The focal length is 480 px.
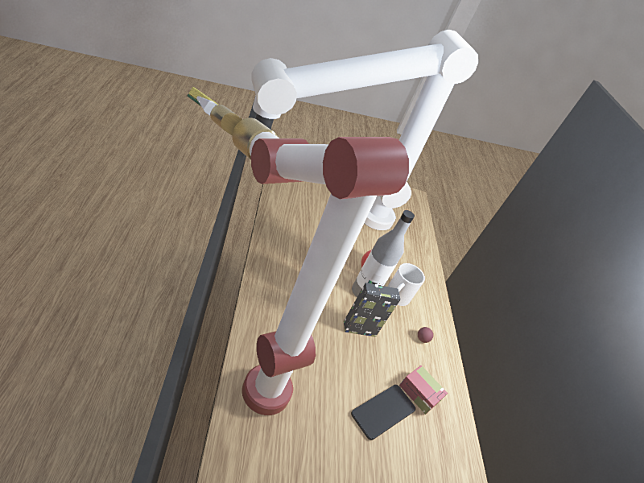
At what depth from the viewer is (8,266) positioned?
1.789 m

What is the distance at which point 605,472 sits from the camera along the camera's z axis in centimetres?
114.6

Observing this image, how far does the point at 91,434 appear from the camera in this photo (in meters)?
1.468

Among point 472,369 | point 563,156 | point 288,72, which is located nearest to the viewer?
point 288,72

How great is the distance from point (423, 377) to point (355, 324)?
208 mm

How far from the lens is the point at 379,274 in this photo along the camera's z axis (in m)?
1.268

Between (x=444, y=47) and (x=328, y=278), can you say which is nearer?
(x=328, y=278)

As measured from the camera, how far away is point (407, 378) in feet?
3.761

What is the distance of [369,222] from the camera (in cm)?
158.4

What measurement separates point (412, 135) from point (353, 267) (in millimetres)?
422

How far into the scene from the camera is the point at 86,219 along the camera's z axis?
81.36 inches

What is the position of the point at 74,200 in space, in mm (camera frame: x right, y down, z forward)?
(-1096, -180, 2120)

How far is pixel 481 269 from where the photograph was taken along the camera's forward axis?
1939 millimetres

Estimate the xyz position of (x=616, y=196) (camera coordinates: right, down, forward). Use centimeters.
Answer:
(82.4, -12.7, 134.1)

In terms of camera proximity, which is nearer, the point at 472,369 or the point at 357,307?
the point at 357,307

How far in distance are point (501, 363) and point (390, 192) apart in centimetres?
121.4

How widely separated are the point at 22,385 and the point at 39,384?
4.6 centimetres

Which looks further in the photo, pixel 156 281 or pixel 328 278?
pixel 156 281

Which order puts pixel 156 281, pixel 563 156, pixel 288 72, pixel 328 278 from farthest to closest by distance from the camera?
pixel 156 281 > pixel 563 156 > pixel 288 72 > pixel 328 278

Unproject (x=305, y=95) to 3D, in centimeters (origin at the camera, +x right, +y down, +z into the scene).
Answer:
(-4.2, -36.9, 120.8)

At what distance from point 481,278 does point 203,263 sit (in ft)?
4.178

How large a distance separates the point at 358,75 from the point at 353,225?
640 millimetres

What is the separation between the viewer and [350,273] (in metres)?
1.408
